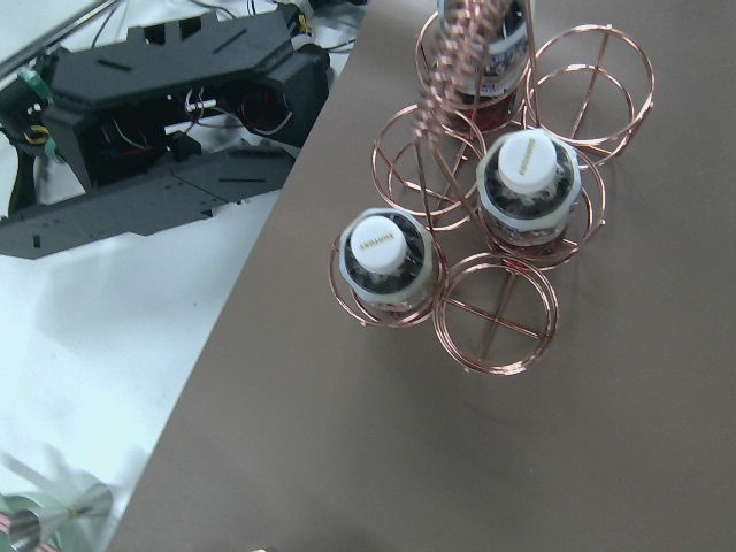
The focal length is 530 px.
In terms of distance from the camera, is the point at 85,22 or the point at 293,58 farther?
the point at 85,22

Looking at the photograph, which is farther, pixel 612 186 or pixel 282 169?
pixel 282 169

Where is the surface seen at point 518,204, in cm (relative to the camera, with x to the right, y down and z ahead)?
(8.7, -4.4, 31.3)

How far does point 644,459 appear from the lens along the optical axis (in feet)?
1.474

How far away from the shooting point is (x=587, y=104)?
487mm

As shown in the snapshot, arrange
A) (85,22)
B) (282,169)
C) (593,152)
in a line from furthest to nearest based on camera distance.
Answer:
(85,22) > (282,169) > (593,152)

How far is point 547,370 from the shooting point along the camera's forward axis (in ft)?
1.555

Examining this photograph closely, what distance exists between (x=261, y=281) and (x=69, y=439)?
0.378 m

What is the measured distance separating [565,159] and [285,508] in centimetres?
40.7

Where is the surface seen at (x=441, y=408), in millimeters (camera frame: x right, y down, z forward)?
(67, 119, 492)

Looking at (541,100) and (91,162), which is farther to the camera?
(91,162)

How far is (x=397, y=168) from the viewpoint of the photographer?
52.4 cm

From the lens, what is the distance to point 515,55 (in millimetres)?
371

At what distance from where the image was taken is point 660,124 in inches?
18.58

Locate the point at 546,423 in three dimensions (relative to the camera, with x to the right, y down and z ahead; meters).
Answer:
(0.157, 0.127, 0.470)

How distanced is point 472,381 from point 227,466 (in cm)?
25.8

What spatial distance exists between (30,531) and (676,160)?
0.731m

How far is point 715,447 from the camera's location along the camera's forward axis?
0.438 metres

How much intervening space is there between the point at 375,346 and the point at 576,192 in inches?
9.99

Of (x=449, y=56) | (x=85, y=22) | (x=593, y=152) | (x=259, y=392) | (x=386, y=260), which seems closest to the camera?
(x=449, y=56)

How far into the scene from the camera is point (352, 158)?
1.752ft

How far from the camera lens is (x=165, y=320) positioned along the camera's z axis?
0.679 metres

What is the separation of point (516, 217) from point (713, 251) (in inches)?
9.45
